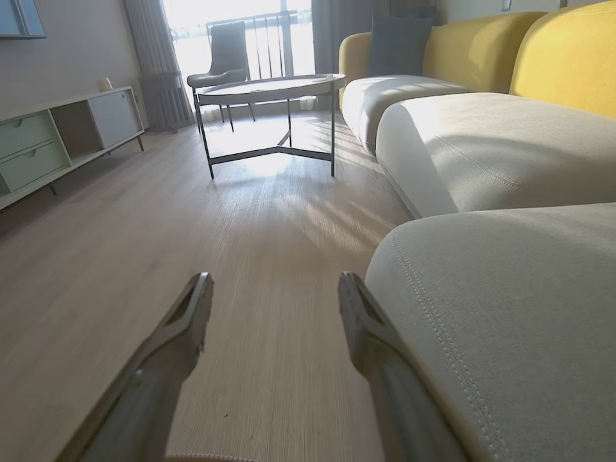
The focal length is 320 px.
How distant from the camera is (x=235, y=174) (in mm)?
1791

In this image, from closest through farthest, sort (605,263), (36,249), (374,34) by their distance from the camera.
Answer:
(605,263), (36,249), (374,34)

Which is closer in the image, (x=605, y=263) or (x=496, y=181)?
(x=605, y=263)

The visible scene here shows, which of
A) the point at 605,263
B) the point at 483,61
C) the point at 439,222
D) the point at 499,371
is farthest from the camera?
the point at 483,61

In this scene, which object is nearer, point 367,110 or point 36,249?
point 36,249

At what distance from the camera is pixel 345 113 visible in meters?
2.497

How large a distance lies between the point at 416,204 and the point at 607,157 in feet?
1.555

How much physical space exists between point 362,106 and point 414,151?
0.945m

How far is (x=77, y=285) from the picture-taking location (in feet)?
3.224

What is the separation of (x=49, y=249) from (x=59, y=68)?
175.5 cm

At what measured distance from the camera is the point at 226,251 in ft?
3.593

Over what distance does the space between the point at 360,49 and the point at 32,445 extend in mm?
2986

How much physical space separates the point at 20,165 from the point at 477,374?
74.07 inches

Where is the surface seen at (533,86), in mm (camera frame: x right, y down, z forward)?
(888, -571, 1326)

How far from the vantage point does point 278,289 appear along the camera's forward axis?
90.6 cm

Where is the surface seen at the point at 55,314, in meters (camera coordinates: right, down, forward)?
(-0.759, 0.254, 0.866)

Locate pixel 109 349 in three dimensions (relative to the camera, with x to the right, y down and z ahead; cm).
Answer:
(-50.0, 30.0, 74.4)

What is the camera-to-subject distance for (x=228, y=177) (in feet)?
5.784

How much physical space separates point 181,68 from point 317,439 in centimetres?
366.7

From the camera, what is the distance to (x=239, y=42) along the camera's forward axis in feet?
9.763

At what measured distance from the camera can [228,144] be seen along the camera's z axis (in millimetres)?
2346

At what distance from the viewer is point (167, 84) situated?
2.996 metres

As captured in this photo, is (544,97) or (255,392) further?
(544,97)
